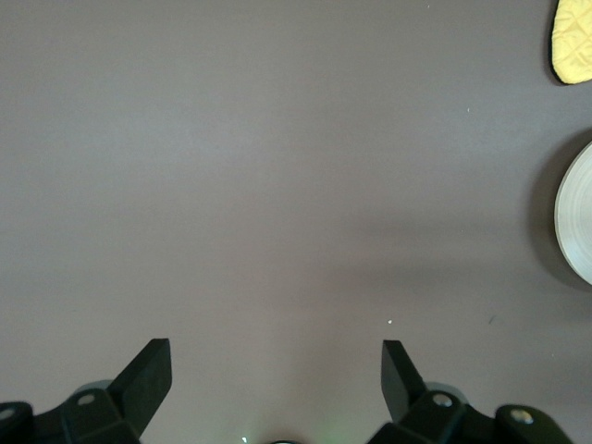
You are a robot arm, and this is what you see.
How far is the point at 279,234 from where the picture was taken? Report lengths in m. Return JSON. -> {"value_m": 0.631}
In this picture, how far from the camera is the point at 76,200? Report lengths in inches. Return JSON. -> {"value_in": 24.5}
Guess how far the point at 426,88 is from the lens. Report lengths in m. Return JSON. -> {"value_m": 0.598}
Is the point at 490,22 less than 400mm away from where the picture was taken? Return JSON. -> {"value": false}
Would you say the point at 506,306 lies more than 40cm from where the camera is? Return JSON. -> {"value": true}
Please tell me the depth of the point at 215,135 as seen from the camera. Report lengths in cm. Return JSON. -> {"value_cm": 60.7}
